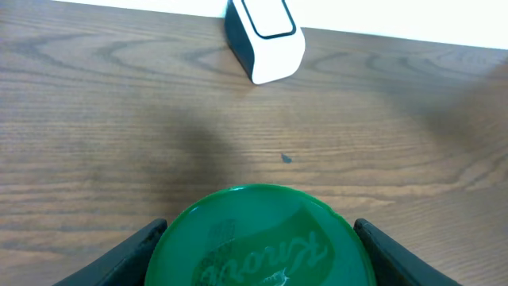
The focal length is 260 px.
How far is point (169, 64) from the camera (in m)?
0.36
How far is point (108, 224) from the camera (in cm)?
24.1
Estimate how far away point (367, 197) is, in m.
0.33
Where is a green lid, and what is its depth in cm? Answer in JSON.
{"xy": [258, 237], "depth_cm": 8.1}
